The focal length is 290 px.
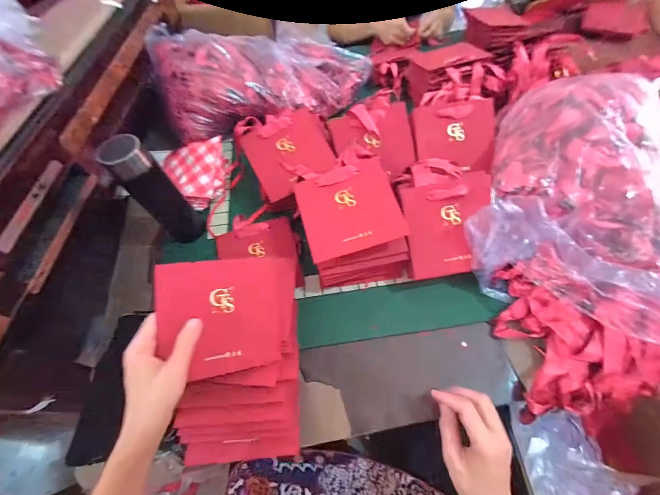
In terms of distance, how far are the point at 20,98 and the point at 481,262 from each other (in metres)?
0.647

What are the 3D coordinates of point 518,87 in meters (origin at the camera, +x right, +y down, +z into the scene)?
(0.389, -0.329, 0.603)

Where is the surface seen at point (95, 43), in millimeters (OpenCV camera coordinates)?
(-393, -342, 492)

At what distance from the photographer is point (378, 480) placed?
44.5 centimetres

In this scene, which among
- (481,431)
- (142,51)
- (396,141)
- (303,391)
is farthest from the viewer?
(142,51)

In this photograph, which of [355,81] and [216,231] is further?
[355,81]

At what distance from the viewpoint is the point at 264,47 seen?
70.1 centimetres

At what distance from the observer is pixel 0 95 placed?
0.347m

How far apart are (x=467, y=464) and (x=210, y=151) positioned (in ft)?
2.153

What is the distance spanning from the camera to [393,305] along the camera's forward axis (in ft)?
1.607

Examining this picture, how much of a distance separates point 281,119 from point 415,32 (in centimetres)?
57.9

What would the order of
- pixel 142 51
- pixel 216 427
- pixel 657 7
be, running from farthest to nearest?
pixel 657 7, pixel 142 51, pixel 216 427

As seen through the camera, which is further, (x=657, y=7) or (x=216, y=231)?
(x=657, y=7)

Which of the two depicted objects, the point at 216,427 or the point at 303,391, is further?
the point at 303,391

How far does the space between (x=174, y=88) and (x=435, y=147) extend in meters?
0.543

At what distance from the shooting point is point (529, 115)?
18.55 inches

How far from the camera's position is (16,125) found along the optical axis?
1.190 ft

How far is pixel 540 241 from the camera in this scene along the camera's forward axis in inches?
15.78

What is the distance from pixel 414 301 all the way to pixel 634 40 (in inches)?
37.96

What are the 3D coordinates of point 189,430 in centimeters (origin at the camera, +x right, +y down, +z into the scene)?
(-17.8, 23.2, 37.1)

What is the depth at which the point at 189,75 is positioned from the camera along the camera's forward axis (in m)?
0.599

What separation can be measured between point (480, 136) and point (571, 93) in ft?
0.427

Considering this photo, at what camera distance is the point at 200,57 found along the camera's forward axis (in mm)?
596
